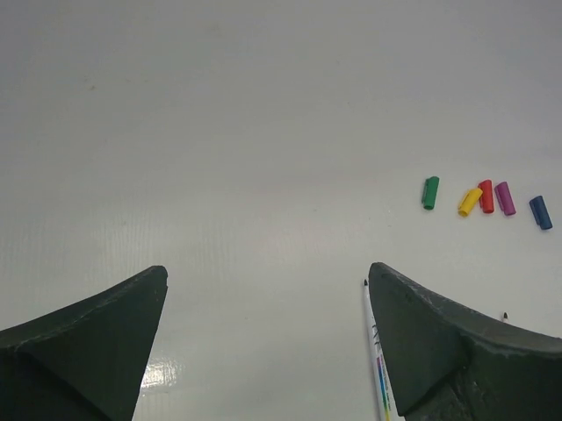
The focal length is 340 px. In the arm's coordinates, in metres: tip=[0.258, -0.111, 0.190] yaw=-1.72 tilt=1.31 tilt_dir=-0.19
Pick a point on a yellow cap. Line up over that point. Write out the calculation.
Yellow cap: pixel (472, 195)
Spot straight below the gripper: (241, 330)
Offset right in the image ≈ 0.260 m
Offset up in the image ≈ 0.155 m
Image right, in the arm's axes = (cos(yaw), sin(yaw)) = (cos(-1.72), sin(-1.72)) = (-0.149, -0.989)
Image up, in the arm's axes = (-sin(yaw), cos(yaw)) = (0.989, -0.149)
Move = offset right × image right + offset up × image up = 0.260 × (-0.149, -0.989) + 0.155 × (0.989, -0.149) = (0.115, -0.280) m
Goal = tip + move = (0.258, -0.111) + (0.115, -0.280) = (0.373, -0.391) m
Length of the move = √(0.115² + (-0.280)²) = 0.303 m
Lined up already (within 0.02 m)? 0.303 ≥ 0.02, so no
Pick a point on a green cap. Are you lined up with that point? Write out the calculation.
Green cap: pixel (432, 183)
Spot straight below the gripper: (241, 330)
Offset right in the image ≈ 0.210 m
Offset up in the image ≈ 0.166 m
Image right, in the arm's axes = (cos(yaw), sin(yaw)) = (cos(-1.72), sin(-1.72)) = (-0.149, -0.989)
Image up, in the arm's axes = (-sin(yaw), cos(yaw)) = (0.989, -0.149)
Move = offset right × image right + offset up × image up = 0.210 × (-0.149, -0.989) + 0.166 × (0.989, -0.149) = (0.133, -0.232) m
Goal = tip + move = (0.258, -0.111) + (0.133, -0.232) = (0.391, -0.343) m
Length of the move = √(0.133² + (-0.232)²) = 0.267 m
Lined up (within 0.02 m)? 0.267 ≥ 0.02, so no
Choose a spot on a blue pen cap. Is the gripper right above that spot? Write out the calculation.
Blue pen cap: pixel (537, 205)
Spot straight below the gripper: (241, 330)
Offset right in the image ≈ 0.349 m
Offset up in the image ≈ 0.150 m
Image right, in the arm's axes = (cos(yaw), sin(yaw)) = (cos(-1.72), sin(-1.72)) = (-0.149, -0.989)
Image up, in the arm's axes = (-sin(yaw), cos(yaw)) = (0.989, -0.149)
Move = offset right × image right + offset up × image up = 0.349 × (-0.149, -0.989) + 0.150 × (0.989, -0.149) = (0.096, -0.368) m
Goal = tip + move = (0.258, -0.111) + (0.096, -0.368) = (0.354, -0.479) m
Length of the move = √(0.096² + (-0.368)²) = 0.380 m
Lined up (within 0.02 m)? 0.380 ≥ 0.02, so no
